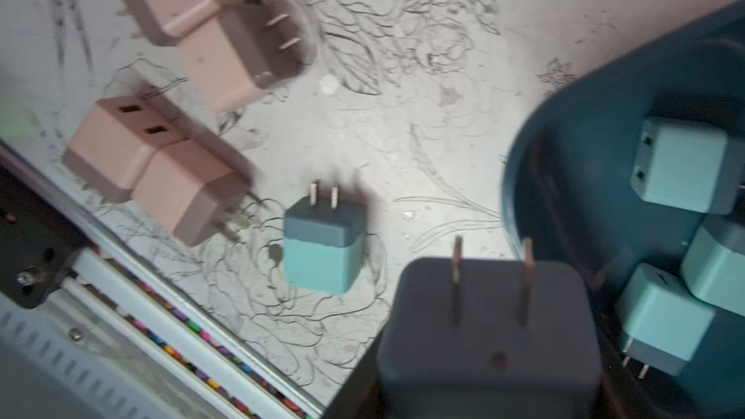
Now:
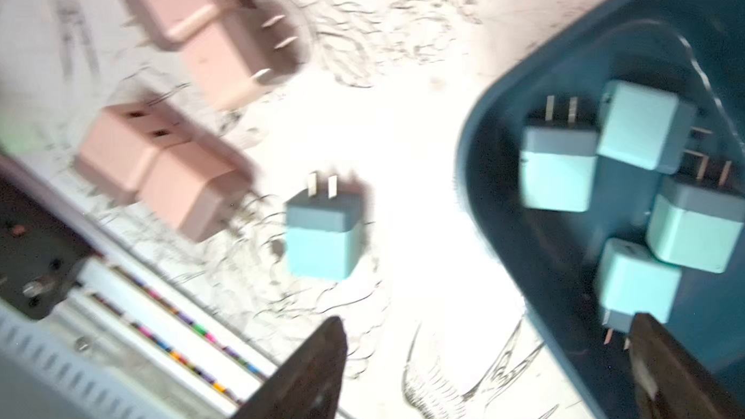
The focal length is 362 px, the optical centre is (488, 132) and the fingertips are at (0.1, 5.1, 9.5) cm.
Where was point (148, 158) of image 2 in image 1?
[143, 156]
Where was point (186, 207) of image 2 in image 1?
[181, 210]
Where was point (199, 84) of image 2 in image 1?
[197, 82]
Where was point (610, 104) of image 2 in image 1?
[651, 146]
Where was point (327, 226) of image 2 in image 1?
[326, 240]
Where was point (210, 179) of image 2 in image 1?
[206, 183]
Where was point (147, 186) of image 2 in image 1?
[142, 185]
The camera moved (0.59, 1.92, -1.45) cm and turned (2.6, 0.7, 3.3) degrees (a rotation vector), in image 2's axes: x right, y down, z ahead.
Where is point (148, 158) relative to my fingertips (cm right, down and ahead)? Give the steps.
Match in image 1: (143, 156)
Lens distortion: small
Corrected for the turn = (143, 156) rotated by (-2.6, -0.7, -3.3) degrees = (135, 193)
Shift in y = 193 - 158 = 35 px
Pixels from centre = 193 - 132 = 61 px
Depth = (focal length * move down - pixels from centre * move ahead) / shift = (362 * 1.92 - 61 * (-1.45)) / 35 = (695.04 - (-88.45)) / 35 = 783.49 / 35 = 22.4 cm
Right of the camera = (x - centre x) * depth / focal length = (148 - 488) * 22.4 / 362 = -21.0 cm
Down from the camera = (y - centre y) * depth / focal length = (158 - 132) * 22.4 / 362 = 1.6 cm
From the fingertips = (right, down, depth) - fingertips = (-21.0, 1.6, 22.4) - (0.1, 5.1, 9.5) = (-21.1, -3.5, 12.9) cm
Between the fingers? no
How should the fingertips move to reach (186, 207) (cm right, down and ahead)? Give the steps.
Match in image 1: (181, 210)
Lens distortion: small
Corrected for the turn = (181, 210) rotated by (-2.6, -0.7, -3.3) degrees = (175, 246)
Shift in y = 246 - 207 = 39 px
Pixels from centre = 246 - 132 = 114 px
Depth = (focal length * move down - pixels from centre * move ahead) / shift = (362 * 1.92 - 114 * (-1.45)) / 39 = (695.04 - (-165.3)) / 39 = 860.34 / 39 = 22.1 cm
Right of the camera ≈ -18.5 cm
Down from the camera ≈ 4.3 cm
From the fingertips = (right, down, depth) - fingertips = (-18.5, 4.3, 22.1) - (0.1, 5.1, 9.5) = (-18.6, -0.8, 12.6) cm
Between the fingers? no
